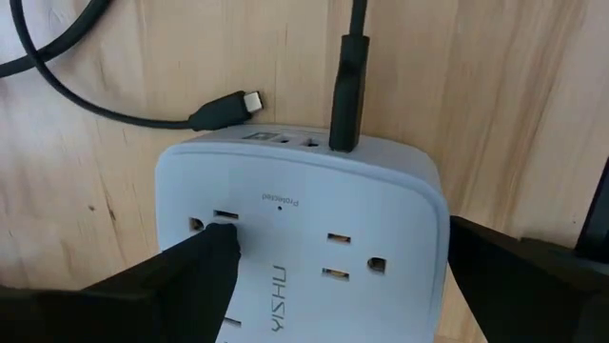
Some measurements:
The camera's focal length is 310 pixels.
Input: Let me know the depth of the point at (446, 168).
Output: 12.7 centimetres
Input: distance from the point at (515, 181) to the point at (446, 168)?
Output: 2.7 centimetres
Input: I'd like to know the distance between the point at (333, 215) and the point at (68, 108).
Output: 15.4 centimetres
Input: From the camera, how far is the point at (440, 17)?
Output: 11.2 centimetres
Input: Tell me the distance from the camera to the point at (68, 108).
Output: 15.8 centimetres
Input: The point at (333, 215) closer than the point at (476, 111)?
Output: yep
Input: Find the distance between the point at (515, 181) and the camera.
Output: 12.3 centimetres
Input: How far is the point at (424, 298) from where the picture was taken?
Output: 9.5 centimetres
